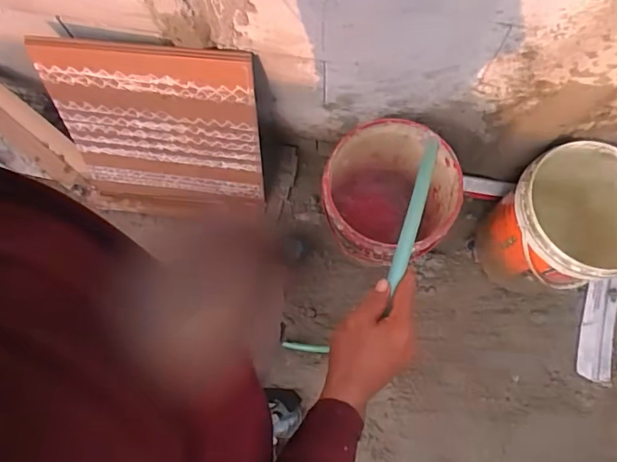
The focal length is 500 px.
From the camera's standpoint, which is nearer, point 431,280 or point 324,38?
point 324,38

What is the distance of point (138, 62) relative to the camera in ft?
3.643

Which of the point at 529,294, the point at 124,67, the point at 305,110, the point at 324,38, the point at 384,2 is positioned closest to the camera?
the point at 384,2

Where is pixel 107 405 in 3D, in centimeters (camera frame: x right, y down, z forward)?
(-10.2, 8.9, 25.7)

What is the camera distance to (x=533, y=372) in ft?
4.676

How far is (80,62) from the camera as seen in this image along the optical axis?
1.122 meters

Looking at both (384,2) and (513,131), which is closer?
(384,2)

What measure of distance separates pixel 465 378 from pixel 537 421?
0.225 metres

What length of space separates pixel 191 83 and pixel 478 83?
633 mm

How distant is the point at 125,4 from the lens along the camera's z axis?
40.24 inches

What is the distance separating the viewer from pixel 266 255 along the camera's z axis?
1493 millimetres

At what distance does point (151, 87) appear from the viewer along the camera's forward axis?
116.8cm

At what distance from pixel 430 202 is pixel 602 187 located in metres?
0.415

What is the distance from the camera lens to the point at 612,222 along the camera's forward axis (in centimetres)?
121.7

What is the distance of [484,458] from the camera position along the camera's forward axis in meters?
1.355

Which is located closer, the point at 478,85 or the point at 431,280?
the point at 478,85

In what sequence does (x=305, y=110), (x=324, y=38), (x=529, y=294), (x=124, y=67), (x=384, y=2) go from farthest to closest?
(x=529, y=294) → (x=305, y=110) → (x=124, y=67) → (x=324, y=38) → (x=384, y=2)

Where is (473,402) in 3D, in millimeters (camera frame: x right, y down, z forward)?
(457, 477, 1391)

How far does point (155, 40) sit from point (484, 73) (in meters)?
0.703

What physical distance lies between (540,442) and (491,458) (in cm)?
14.6

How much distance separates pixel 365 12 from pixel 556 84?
414 millimetres

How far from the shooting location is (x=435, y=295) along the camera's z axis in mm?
1483

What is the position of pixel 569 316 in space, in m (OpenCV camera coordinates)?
(0.771, 0.252, 1.477)
